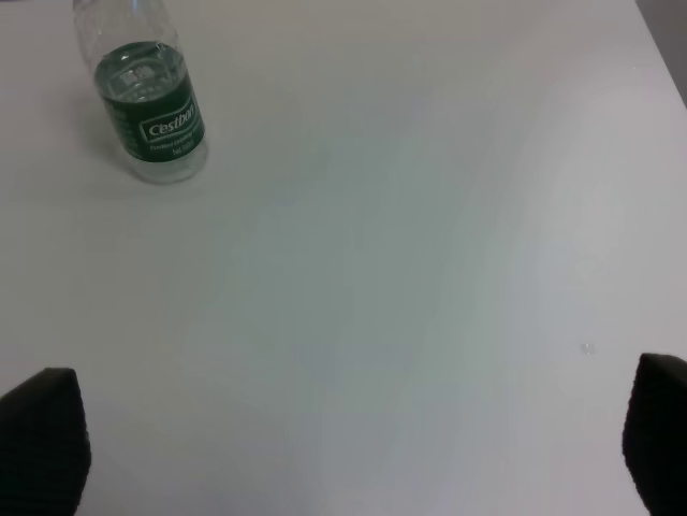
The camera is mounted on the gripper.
How far in front of the end effector tip, along its axis, is the bottle at column 145, row 102?
Answer:
Roughly 12.4 in ahead of the tips.
Give the horizontal offset in the image from the fingertips to the bottle at column 145, row 102.
Answer:
Maybe 4.9 in to the left.
To get the bottle at column 145, row 102 straight ahead of the gripper, up or down in its camera view?
Answer:
The answer is up.
